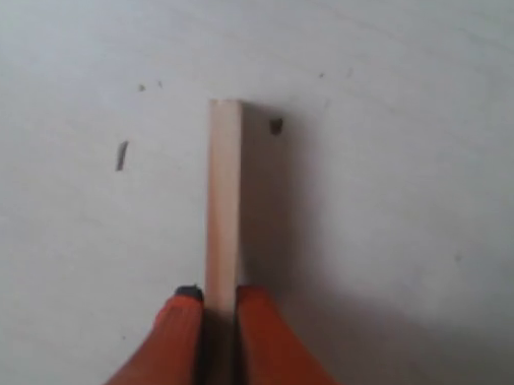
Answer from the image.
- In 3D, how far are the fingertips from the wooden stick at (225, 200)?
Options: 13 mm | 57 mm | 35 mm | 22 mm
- 35 mm
